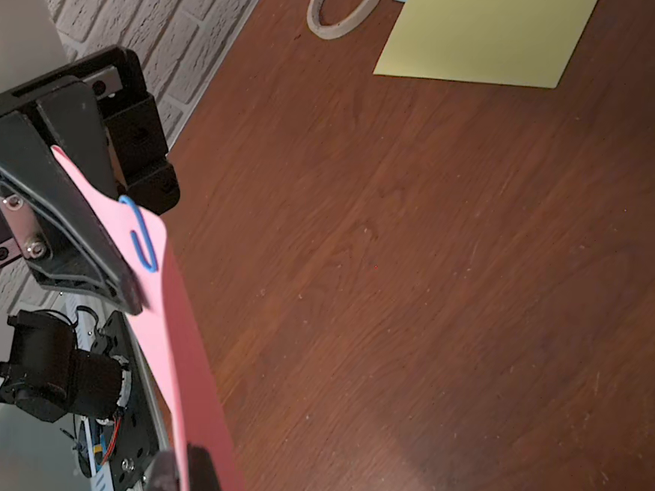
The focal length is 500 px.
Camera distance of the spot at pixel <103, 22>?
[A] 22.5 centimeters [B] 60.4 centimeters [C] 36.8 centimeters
B
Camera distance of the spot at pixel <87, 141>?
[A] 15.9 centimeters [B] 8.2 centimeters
A
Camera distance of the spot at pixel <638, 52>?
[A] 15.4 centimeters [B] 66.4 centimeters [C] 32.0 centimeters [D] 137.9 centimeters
C
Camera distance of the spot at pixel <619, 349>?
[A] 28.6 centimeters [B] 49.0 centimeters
A
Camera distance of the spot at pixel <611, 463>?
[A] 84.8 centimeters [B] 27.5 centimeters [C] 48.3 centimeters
B
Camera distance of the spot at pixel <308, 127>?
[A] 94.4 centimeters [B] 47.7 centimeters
B
